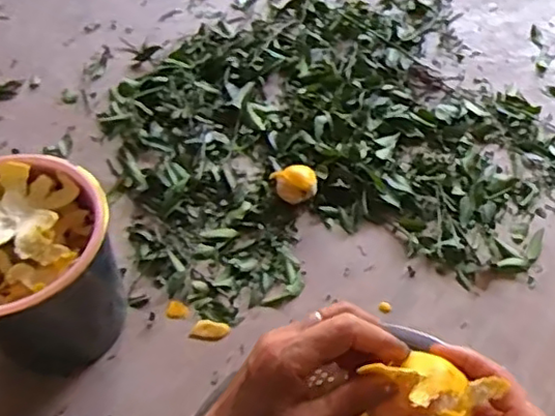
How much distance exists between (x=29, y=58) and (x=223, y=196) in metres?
0.51

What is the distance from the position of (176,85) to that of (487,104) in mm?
587

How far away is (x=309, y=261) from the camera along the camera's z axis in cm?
101.6

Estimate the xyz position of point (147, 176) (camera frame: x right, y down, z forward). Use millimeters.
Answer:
(-214, -53, 1110)

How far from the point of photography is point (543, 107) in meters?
1.18

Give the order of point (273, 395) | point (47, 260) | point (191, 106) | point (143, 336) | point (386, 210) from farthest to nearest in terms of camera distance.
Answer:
point (191, 106), point (386, 210), point (143, 336), point (47, 260), point (273, 395)

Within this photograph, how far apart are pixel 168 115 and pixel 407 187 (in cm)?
44.9

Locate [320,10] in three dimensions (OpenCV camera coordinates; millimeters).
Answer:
(92, -418, 1346)

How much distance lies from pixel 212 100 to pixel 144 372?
504mm

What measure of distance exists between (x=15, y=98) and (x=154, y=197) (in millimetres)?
365

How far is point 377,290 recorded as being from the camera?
98.4 cm

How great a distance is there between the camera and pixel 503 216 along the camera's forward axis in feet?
3.42

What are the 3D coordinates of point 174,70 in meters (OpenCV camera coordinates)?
(-0.191, -0.259, 1.239)

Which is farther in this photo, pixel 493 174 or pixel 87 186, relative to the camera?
pixel 493 174

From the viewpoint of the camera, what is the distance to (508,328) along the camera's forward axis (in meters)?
0.94

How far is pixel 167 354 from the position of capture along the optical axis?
958mm

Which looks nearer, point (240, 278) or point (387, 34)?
point (240, 278)

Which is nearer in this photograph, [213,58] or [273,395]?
[273,395]

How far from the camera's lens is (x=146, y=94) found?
121.2 centimetres

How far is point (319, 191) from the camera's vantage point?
3.528 feet

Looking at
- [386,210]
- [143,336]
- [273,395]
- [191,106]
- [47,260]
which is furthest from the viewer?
[191,106]

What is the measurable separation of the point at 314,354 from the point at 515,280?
28.61 inches

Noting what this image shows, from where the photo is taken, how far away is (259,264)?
1017 millimetres
